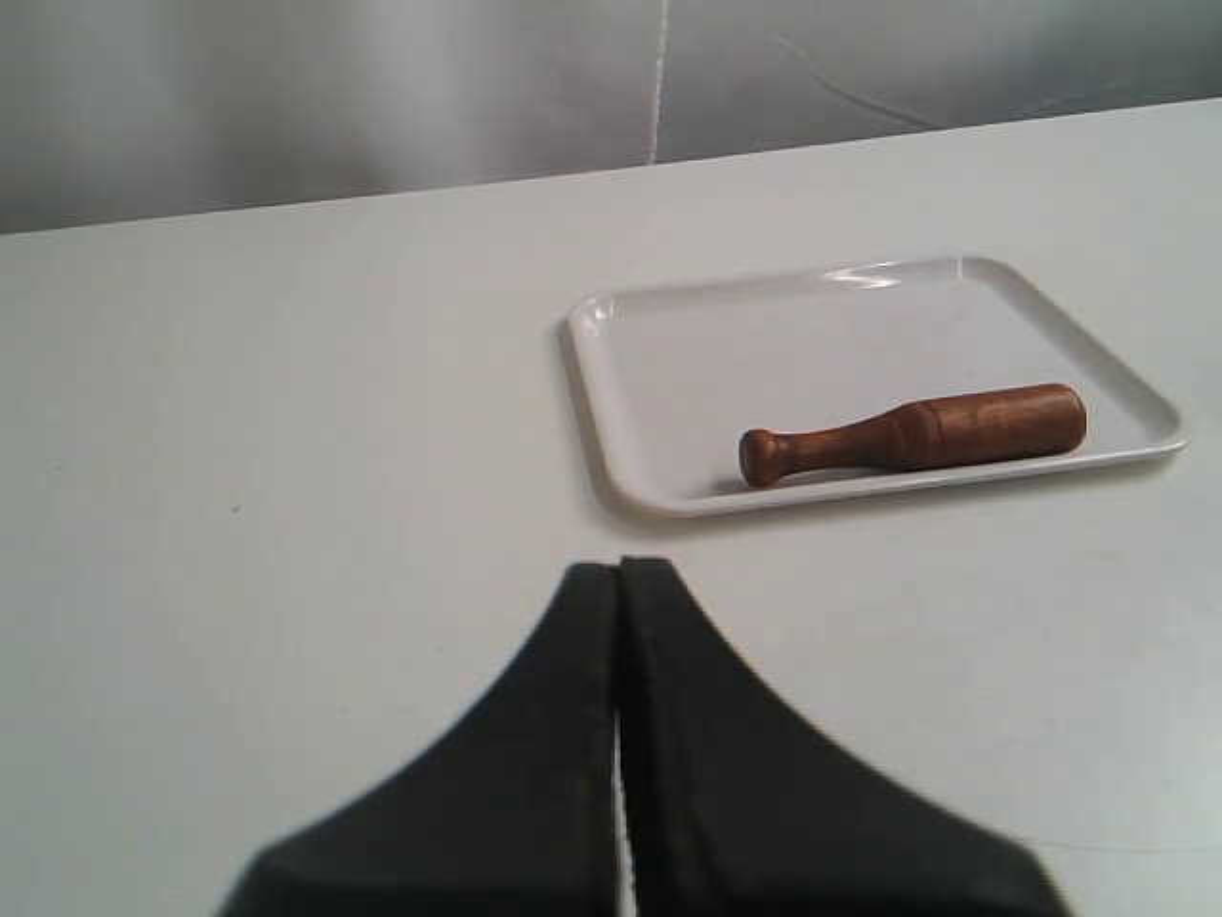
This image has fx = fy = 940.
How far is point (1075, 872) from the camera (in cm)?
27.6
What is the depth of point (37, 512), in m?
0.448
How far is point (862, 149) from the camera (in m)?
0.655
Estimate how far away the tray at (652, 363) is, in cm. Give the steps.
Physical size ≈ 25.1 cm
Opposite edges: (591, 411), (1112, 353)
Apparent size = √((1112 − 591)² + (411 − 353)²) = 524 px
Depth = focal length × physical size ÷ apparent size = 940 × 25.1 ÷ 524 = 45.0 cm
